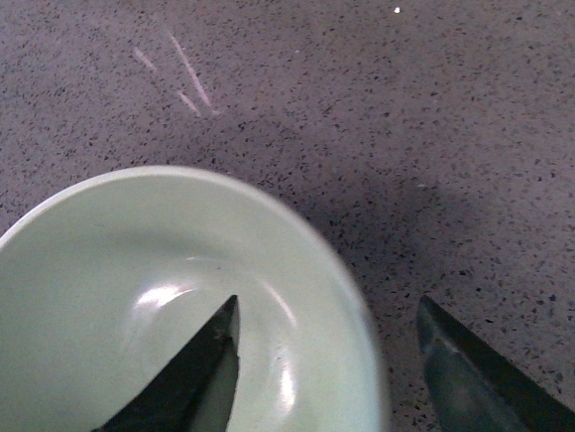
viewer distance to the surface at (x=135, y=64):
24.1 centimeters
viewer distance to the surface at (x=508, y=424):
6.5 centimeters
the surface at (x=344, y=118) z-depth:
20.1 centimeters
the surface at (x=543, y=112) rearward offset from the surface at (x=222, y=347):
10.0 centimeters
